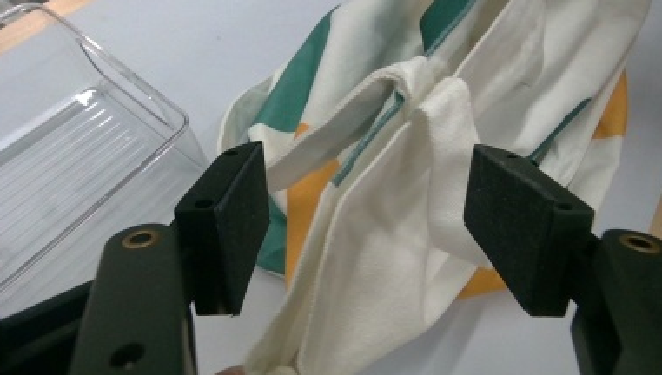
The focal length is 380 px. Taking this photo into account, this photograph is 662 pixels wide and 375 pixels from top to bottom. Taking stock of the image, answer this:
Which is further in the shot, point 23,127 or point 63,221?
point 23,127

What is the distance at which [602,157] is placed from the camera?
0.846ft

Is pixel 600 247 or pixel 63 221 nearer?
pixel 600 247

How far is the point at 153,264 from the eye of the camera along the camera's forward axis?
68mm

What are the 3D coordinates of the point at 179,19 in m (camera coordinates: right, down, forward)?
(-0.140, -0.156, 0.350)

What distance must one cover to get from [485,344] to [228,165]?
7.98 inches

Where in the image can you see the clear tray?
[52, 146]

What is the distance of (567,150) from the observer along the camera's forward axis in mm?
259

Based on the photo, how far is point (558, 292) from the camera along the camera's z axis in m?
0.077

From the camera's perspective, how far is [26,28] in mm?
340

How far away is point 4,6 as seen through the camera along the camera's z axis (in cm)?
124.7

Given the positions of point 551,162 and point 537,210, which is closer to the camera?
point 537,210

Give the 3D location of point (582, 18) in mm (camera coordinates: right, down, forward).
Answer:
(174, -117, 252)

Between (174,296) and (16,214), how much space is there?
0.887 ft

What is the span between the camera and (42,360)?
0.212 ft

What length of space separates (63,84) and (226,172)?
304 millimetres

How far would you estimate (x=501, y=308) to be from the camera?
0.771 feet

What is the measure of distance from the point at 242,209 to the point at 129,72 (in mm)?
181
